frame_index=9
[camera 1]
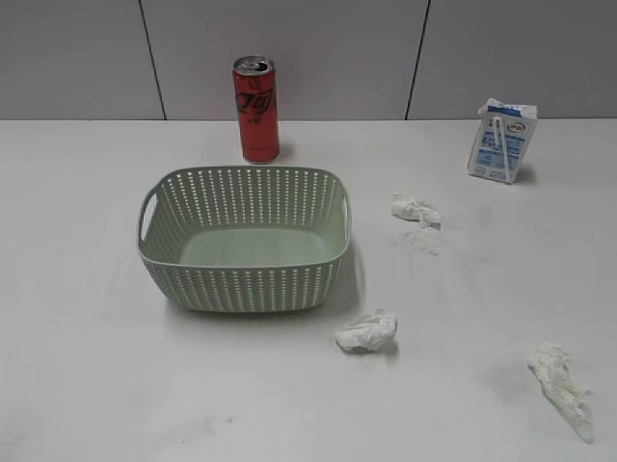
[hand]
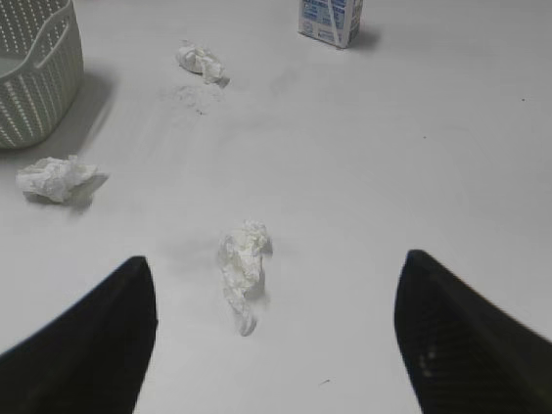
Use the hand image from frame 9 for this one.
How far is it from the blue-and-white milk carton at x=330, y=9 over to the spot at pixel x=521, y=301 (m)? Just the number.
0.337
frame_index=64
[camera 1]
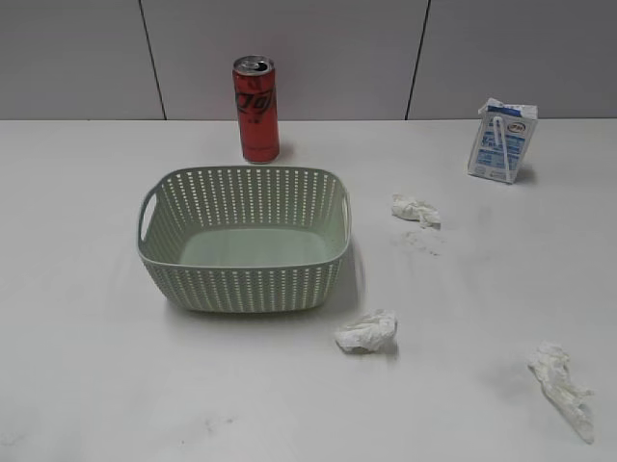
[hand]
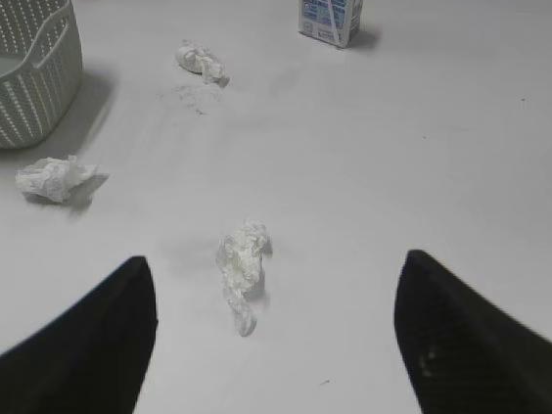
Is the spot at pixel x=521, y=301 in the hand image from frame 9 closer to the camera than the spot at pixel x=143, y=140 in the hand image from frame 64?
yep
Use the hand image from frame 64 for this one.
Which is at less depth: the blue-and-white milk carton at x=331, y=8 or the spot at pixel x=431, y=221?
spot at pixel x=431, y=221
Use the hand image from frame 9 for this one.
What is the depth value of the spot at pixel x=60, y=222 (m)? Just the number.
0.391
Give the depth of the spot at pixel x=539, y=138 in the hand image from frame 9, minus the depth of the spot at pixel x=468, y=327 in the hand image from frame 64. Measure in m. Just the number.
0.355
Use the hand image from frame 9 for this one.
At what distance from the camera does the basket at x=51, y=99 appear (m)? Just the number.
0.412
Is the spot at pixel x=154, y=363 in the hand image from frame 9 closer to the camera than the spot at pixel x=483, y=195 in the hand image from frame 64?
yep
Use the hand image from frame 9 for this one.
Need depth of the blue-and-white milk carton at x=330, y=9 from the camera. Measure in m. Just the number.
0.500
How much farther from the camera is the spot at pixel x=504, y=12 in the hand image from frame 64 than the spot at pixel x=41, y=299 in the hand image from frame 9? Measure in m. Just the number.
0.204
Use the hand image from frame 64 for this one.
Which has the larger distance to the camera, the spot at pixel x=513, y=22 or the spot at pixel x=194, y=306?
spot at pixel x=513, y=22
